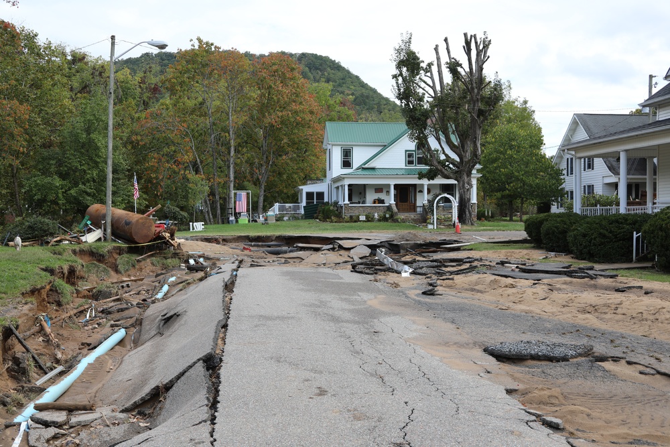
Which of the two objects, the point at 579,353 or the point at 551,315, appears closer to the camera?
the point at 579,353

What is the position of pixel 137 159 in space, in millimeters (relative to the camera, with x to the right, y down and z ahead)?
(-16074, -5168, 46188)

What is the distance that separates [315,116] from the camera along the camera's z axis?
50.2 metres

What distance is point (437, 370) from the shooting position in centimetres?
656

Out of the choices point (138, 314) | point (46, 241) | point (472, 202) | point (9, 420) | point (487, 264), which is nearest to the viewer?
point (9, 420)

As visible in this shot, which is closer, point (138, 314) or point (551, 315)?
point (551, 315)

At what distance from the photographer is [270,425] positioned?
4766mm

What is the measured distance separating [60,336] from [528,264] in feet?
41.4

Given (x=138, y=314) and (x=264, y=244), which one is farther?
(x=264, y=244)

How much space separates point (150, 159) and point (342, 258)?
95.3 feet

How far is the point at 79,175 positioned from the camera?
112ft

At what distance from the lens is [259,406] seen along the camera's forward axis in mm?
5211

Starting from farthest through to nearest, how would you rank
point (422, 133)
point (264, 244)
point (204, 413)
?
point (422, 133) → point (264, 244) → point (204, 413)

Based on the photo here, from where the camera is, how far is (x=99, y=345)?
10.2m

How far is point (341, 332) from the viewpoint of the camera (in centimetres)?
850

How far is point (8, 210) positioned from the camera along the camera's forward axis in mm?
38156

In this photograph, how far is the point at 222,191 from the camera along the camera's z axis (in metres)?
56.8

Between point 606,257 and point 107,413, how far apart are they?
51.0 feet

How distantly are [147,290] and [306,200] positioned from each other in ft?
135

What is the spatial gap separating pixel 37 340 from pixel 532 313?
8.90 meters

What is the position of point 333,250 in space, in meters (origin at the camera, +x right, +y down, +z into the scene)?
(-0.07, 1.13, 24.05)

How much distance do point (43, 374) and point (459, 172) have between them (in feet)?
109

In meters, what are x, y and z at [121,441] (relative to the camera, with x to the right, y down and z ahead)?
(-1.98, 2.02, 5.29)
